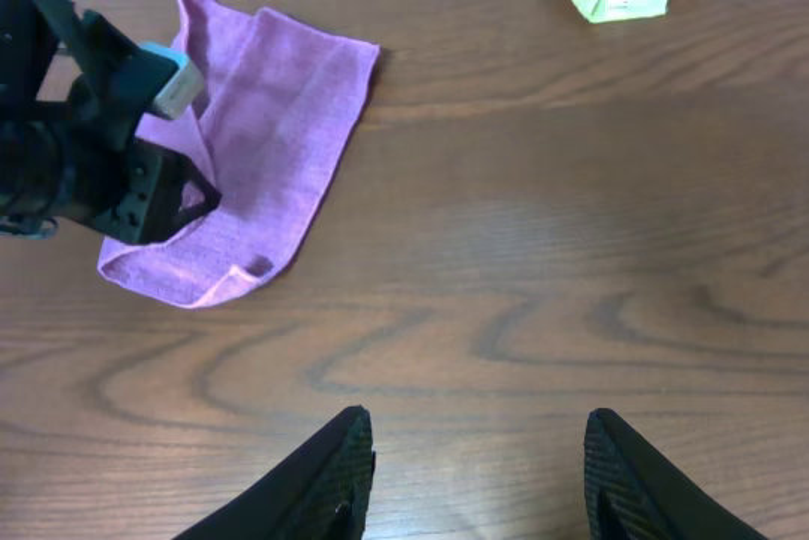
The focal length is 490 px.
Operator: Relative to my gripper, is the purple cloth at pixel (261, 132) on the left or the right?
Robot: left
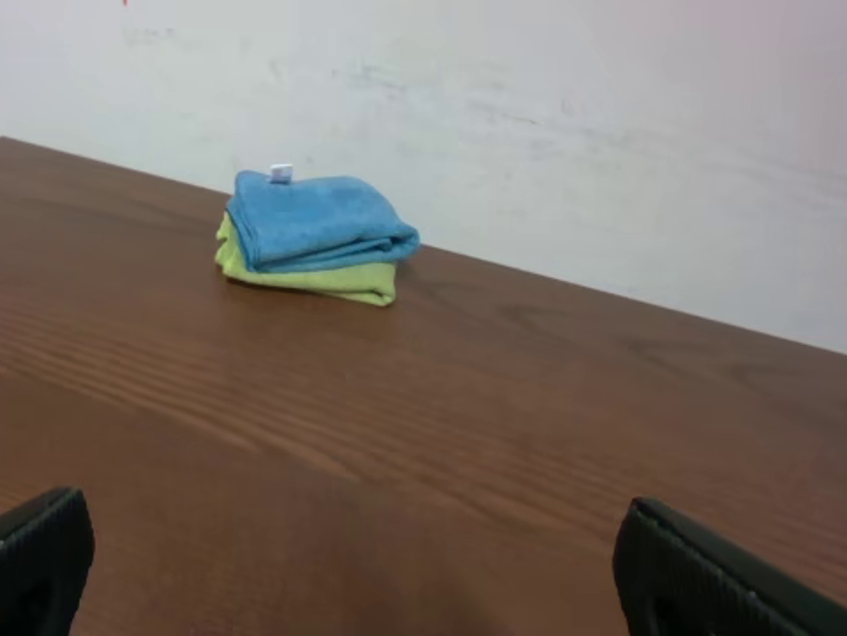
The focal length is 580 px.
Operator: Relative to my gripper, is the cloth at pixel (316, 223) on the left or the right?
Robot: left
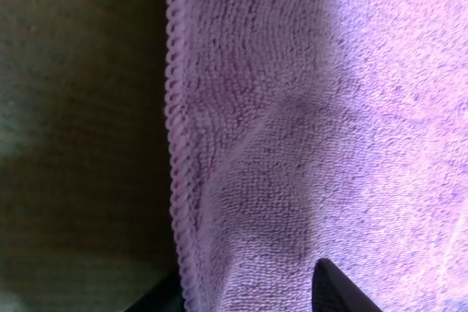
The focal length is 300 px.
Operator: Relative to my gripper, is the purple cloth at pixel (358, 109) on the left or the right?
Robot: right
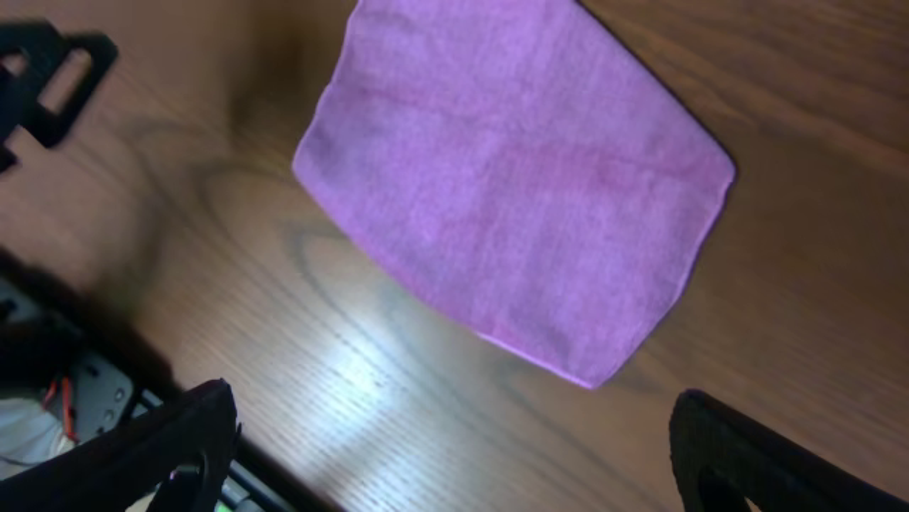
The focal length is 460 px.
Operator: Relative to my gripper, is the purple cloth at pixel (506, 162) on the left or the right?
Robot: right
